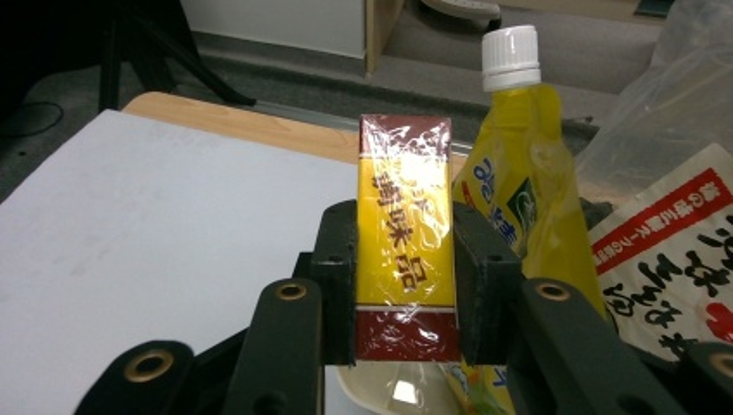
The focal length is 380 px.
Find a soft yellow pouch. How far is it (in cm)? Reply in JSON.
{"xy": [519, 215], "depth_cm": 14.3}
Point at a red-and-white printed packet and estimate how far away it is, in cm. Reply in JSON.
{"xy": [669, 260], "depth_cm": 15.0}
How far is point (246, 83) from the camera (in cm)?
143.4
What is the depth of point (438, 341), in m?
0.089
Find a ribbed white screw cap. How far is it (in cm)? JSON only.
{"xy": [512, 57], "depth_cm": 13.3}
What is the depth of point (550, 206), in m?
0.125
